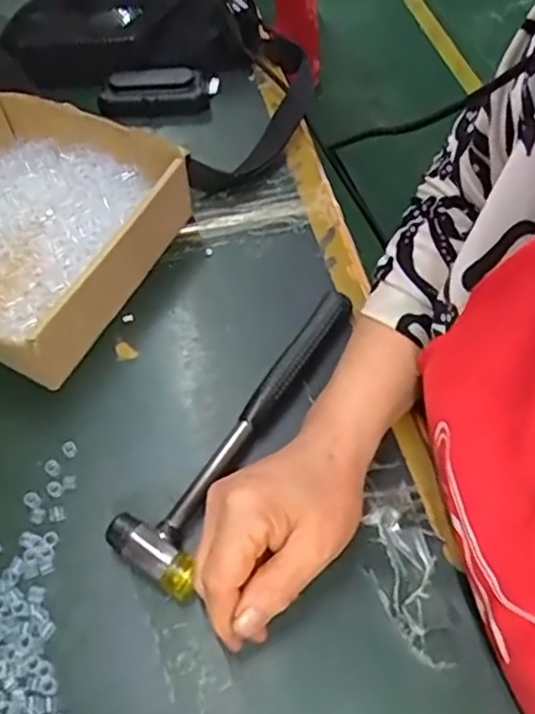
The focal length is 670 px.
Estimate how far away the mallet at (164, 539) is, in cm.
46.3
